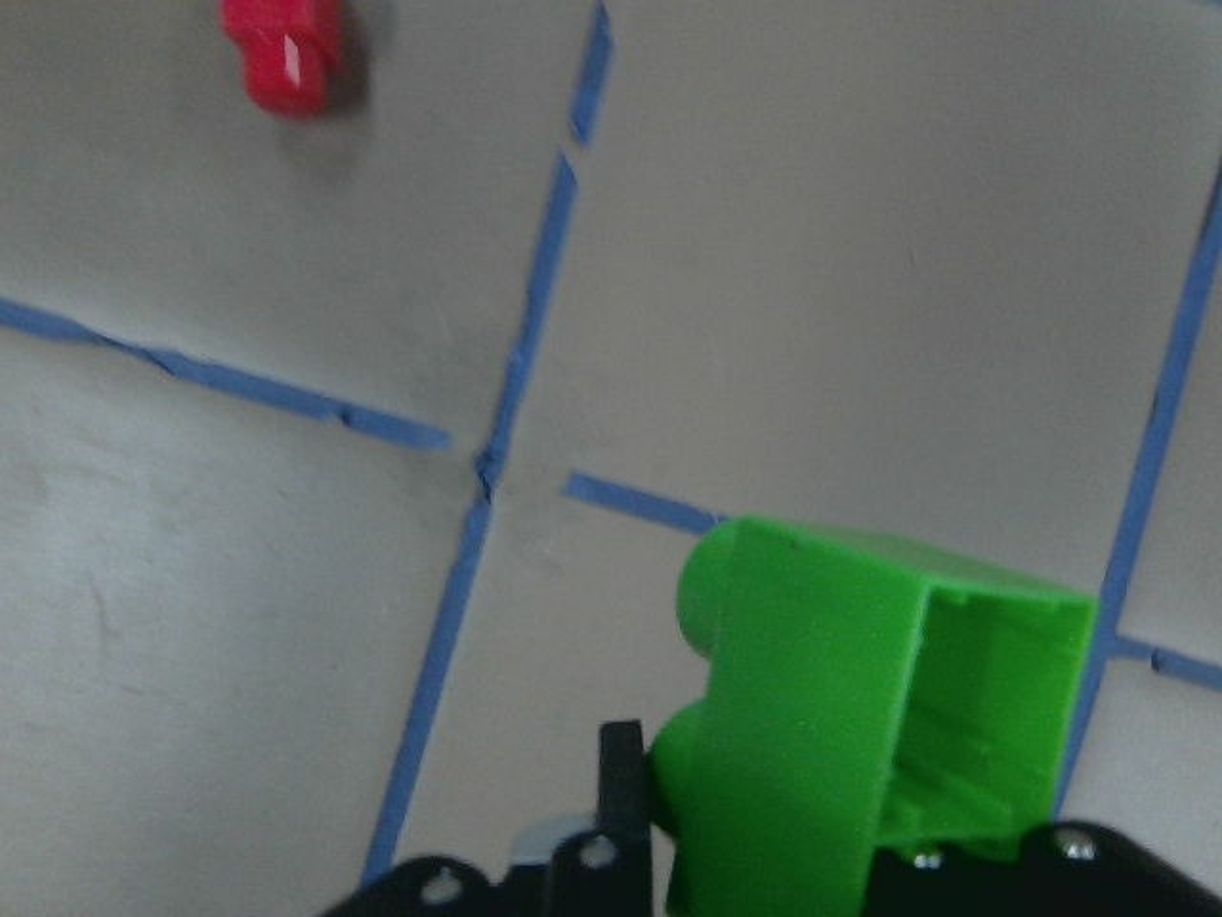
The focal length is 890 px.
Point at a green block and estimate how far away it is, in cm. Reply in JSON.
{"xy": [892, 692], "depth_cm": 9.7}
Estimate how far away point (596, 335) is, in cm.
33.3
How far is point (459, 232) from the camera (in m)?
0.331
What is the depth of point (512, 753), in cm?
33.9
